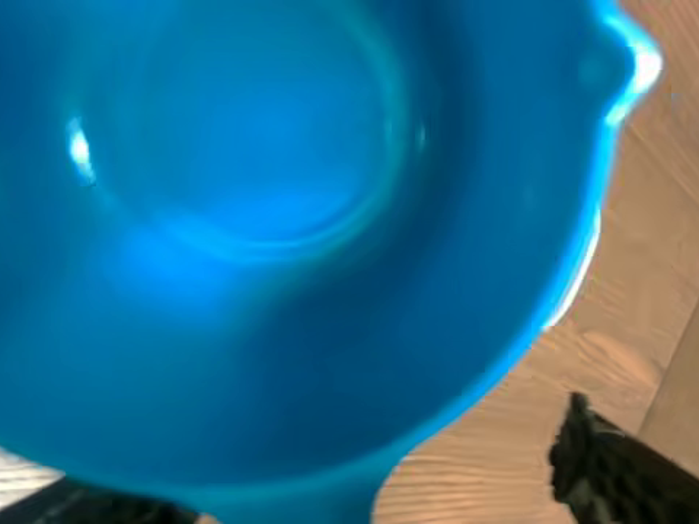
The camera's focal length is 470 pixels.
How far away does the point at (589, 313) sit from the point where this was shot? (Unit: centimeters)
50.1 centimeters
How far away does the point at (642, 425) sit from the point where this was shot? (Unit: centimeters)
64.9 centimeters
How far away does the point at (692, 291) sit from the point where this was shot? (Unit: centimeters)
62.1 centimeters
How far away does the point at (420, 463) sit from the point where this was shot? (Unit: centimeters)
42.7 centimeters
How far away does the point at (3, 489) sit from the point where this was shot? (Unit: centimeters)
26.9 centimeters
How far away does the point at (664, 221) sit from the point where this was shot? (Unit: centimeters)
53.5 centimeters
